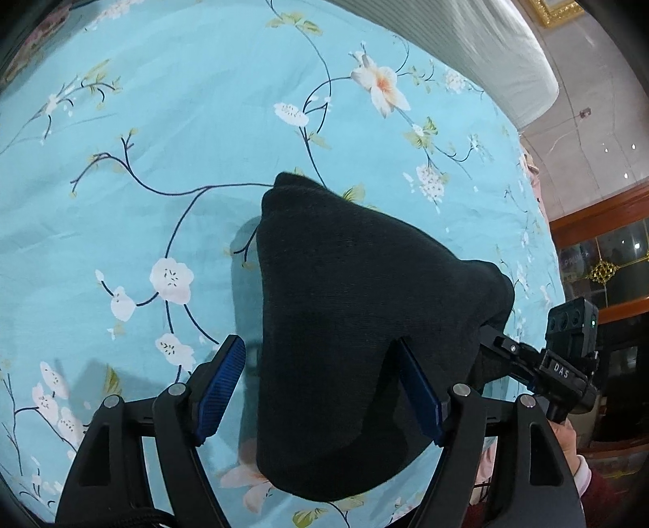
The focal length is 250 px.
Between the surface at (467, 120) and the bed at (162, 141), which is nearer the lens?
bed at (162, 141)

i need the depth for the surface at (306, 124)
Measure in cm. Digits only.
19.9

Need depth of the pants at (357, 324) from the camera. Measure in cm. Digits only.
11.7

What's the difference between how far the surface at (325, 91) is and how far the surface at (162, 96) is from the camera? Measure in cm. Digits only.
7.5

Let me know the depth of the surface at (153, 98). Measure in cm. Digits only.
13.6

